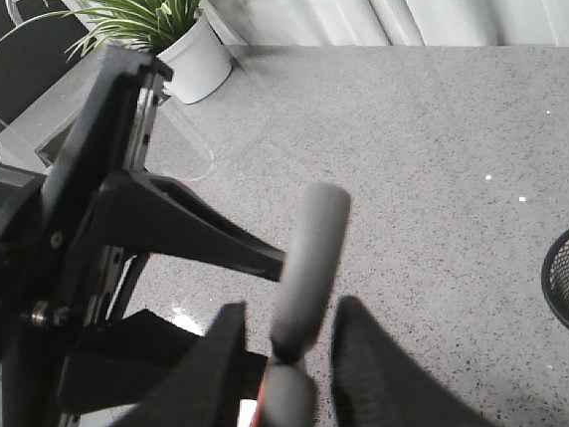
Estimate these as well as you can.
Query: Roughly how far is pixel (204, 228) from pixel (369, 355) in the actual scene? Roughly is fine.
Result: Around 85 millimetres.
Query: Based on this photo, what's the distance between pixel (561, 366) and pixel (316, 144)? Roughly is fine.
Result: ~429 millimetres
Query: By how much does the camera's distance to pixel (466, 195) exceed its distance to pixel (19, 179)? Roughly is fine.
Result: Roughly 322 millimetres.
